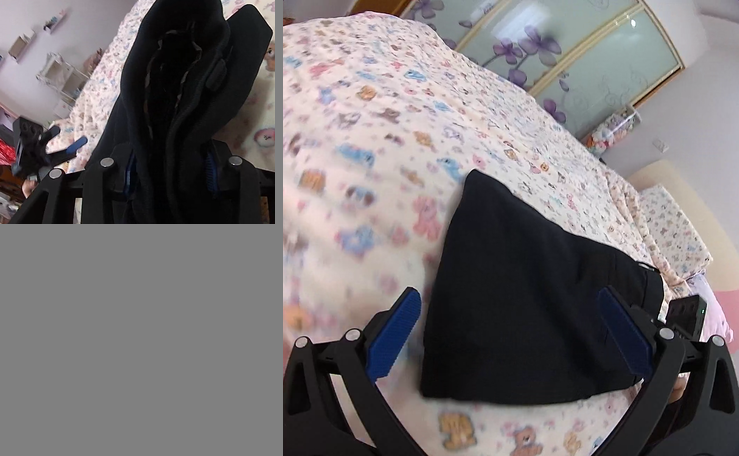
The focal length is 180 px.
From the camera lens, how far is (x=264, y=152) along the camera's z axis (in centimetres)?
10.6

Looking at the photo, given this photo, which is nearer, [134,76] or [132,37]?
[134,76]

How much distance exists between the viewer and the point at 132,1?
2.907 meters

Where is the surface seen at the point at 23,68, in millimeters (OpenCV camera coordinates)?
(-1575, -497, 1996)

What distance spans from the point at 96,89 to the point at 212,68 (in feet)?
2.335

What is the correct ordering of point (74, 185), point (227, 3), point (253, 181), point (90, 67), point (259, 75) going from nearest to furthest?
point (253, 181) → point (74, 185) → point (259, 75) → point (227, 3) → point (90, 67)

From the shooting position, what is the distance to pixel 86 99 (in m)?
0.770

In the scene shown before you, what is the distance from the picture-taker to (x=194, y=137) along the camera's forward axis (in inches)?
3.54

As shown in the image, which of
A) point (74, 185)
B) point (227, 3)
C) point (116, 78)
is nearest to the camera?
point (74, 185)

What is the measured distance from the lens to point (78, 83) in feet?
7.268

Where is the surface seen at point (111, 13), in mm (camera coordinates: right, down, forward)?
(-503, -1633, 2675)

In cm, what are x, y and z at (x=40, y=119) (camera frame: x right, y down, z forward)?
(-131.4, 14.6, 211.8)

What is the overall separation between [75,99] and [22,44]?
109.3 centimetres

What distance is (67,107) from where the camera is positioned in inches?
86.60

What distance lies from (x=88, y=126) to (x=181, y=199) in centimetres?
54.5

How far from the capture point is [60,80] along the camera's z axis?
2.074 meters

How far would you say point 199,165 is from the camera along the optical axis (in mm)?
86

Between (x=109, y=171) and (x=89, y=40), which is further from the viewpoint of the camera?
(x=89, y=40)

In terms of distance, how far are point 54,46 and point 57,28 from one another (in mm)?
285

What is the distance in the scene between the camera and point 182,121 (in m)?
0.091

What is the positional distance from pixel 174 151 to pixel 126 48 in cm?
69.0

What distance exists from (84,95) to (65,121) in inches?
6.07
